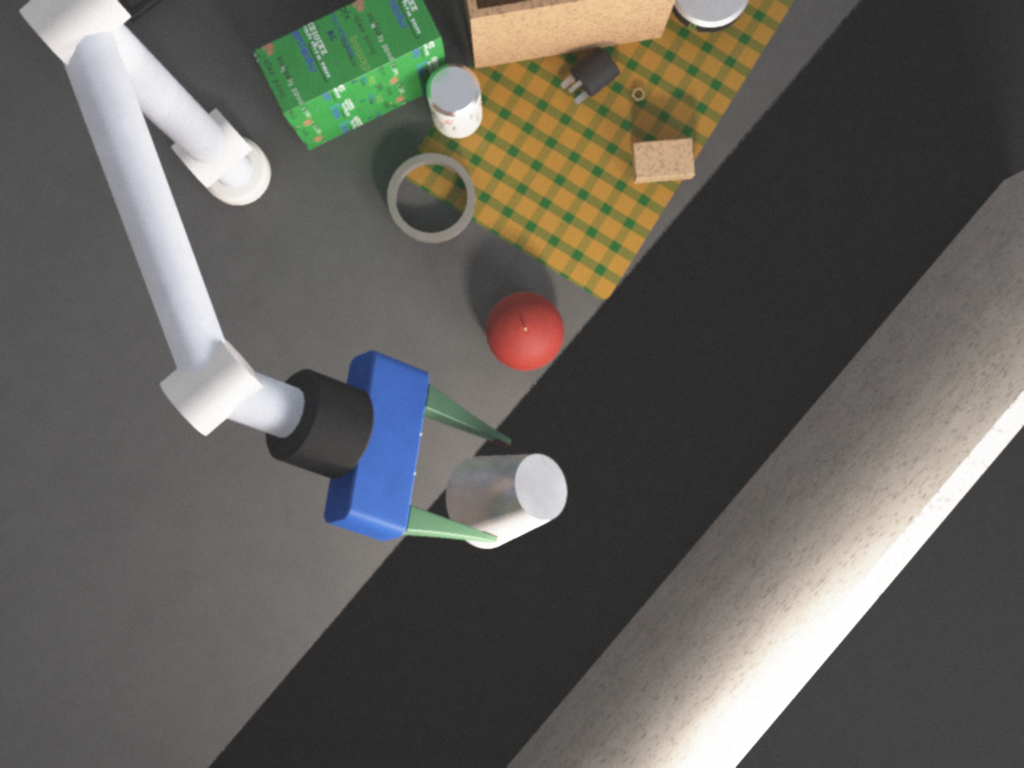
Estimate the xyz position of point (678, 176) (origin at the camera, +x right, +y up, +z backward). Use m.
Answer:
(0.174, 0.217, -1.801)

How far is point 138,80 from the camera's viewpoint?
1.35 metres

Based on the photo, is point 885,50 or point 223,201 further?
point 885,50

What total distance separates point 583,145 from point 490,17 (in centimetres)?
24.9

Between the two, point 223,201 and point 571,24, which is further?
point 223,201

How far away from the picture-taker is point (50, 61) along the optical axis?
183.1 cm

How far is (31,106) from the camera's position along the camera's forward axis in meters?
1.83

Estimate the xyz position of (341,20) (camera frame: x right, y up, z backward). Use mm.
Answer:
(-160, 342, -1622)

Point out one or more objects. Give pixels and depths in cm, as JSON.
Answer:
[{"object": "box", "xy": [662, 160], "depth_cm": 179.4}]

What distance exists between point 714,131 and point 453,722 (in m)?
1.21

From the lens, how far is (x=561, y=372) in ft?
8.86

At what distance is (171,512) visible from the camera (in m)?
1.82

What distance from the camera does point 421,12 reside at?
162.2cm

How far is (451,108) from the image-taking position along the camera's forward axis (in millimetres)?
1695

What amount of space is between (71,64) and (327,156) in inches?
24.22

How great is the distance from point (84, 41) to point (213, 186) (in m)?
0.58

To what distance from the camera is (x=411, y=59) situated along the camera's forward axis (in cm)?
164.9

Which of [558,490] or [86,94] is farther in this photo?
[558,490]
